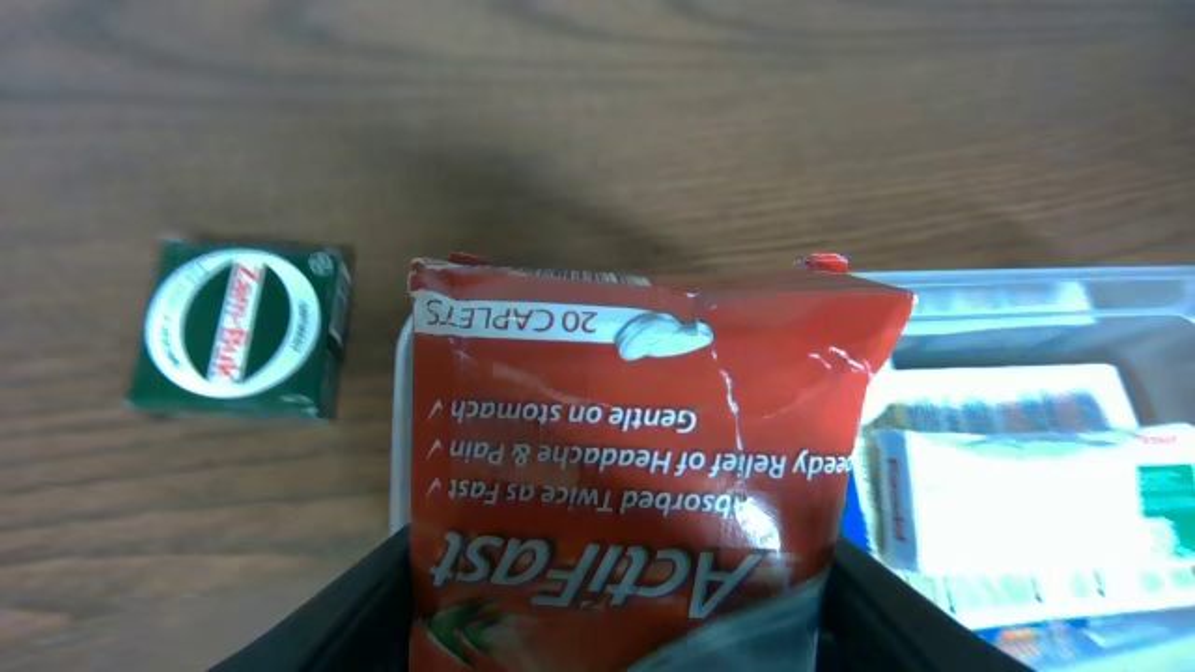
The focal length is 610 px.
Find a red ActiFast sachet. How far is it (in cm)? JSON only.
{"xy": [645, 448], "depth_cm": 7.2}
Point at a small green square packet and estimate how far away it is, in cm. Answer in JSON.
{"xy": [239, 325], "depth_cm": 21.4}
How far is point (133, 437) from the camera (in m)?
0.222
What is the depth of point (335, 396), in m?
0.234
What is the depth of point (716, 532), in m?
0.073
